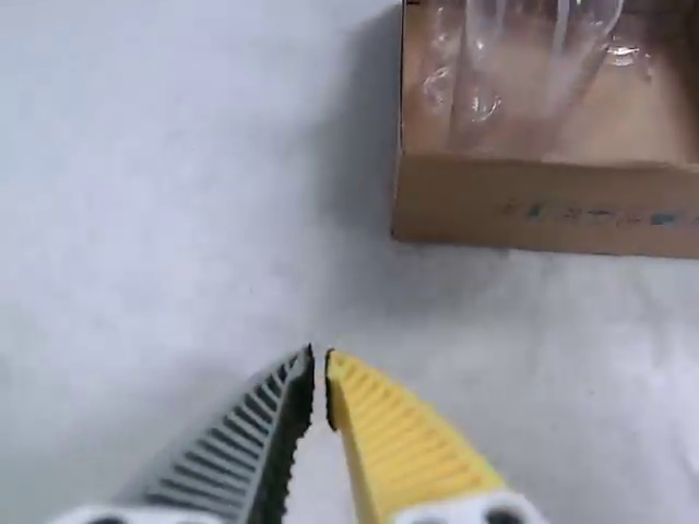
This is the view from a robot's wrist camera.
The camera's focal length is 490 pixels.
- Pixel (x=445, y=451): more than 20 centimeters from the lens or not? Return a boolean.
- false
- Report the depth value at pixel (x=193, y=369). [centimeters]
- 17.4 centimeters
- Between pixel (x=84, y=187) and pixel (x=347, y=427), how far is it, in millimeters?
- 169 millimeters
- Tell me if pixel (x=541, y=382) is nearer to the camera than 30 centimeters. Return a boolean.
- true
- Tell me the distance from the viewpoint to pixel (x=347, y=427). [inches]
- 4.1 inches
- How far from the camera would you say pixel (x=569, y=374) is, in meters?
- 0.174 meters
